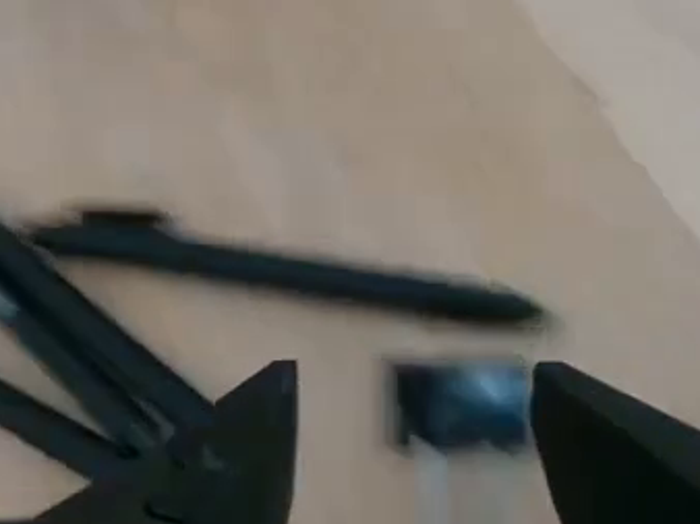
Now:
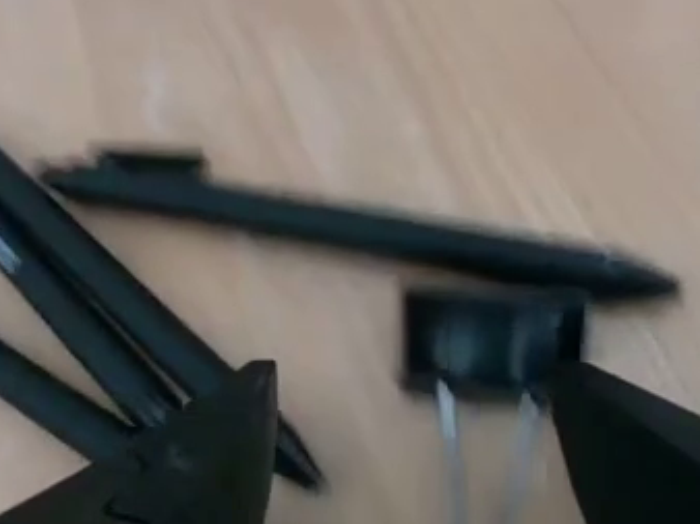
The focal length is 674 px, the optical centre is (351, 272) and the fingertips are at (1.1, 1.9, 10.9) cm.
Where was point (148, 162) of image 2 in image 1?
[119, 219]
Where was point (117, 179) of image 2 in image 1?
[95, 234]
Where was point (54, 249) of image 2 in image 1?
[41, 298]
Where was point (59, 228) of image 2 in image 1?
[45, 280]
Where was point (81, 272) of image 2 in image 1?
[67, 317]
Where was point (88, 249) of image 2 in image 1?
[71, 298]
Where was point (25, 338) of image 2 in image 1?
[16, 373]
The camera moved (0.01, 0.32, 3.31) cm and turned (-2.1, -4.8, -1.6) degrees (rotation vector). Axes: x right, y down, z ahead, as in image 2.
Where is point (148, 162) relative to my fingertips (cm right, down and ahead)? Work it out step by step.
Same point in image 1: (119, 219)
Lens distortion: small
Without the rotation = (119, 219) rotated by (2.1, 4.8, 1.6) degrees = (182, 190)
Shift in x = 182 - 148 = 34 px
Pixels from centre = 182 - 351 = -169 px
Depth = (focal length * move right - pixels from centre * move ahead) / shift = (674 * 0.01 - (-169) * 3.31) / 34 = (6.74 - (-559.39)) / 34 = 566.13 / 34 = 16.7 cm
Right of the camera = (x - centre x) * depth / focal length = (148 - 351) * 16.7 / 674 = -5.0 cm
Down from the camera = (y - centre y) * depth / focal length = (162 - 272) * 16.7 / 674 = -2.7 cm
From the fingertips = (right, down, depth) - fingertips = (-5.0, -2.7, 16.7) - (1.1, 1.9, 10.9) = (-6.1, -4.6, 5.8) cm
Would closing now pinch that exact spot? no
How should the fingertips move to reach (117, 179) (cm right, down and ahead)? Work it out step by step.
Same point in image 1: (95, 234)
Lens distortion: small
Without the rotation = (95, 234) rotated by (2.1, 4.8, 1.6) degrees = (159, 204)
Shift in x = 159 - 117 = 42 px
Pixels from centre = 159 - 351 = -192 px
Depth = (focal length * move right - pixels from centre * move ahead) / shift = (674 * 0.01 - (-192) * 3.31) / 42 = (6.74 - (-635.52)) / 42 = 642.26 / 42 = 15.3 cm
Right of the camera = (x - centre x) * depth / focal length = (117 - 351) * 15.3 / 674 = -5.3 cm
Down from the camera = (y - centre y) * depth / focal length = (179 - 272) * 15.3 / 674 = -2.1 cm
From the fingertips = (right, down, depth) - fingertips = (-5.3, -2.1, 15.3) - (1.1, 1.9, 10.9) = (-6.4, -4.0, 4.4) cm
Would closing now pinch that exact spot? no
